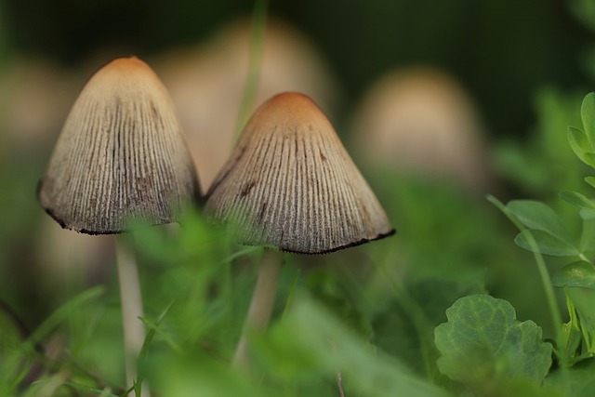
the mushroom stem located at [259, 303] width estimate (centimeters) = 0.3
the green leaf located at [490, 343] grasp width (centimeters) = 1.5
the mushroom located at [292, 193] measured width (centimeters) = 2.4
